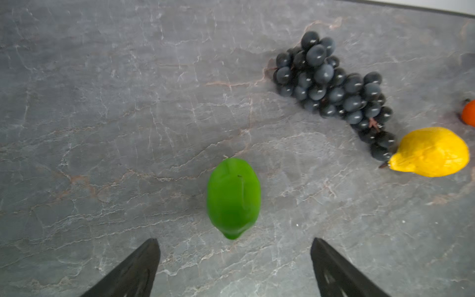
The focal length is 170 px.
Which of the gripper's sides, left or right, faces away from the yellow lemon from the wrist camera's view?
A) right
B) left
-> B
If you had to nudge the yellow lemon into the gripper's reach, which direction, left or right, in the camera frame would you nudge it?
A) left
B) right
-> A
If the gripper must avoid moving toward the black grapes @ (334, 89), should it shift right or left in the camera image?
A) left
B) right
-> A
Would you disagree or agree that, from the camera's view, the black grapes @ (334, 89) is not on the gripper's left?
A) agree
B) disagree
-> A
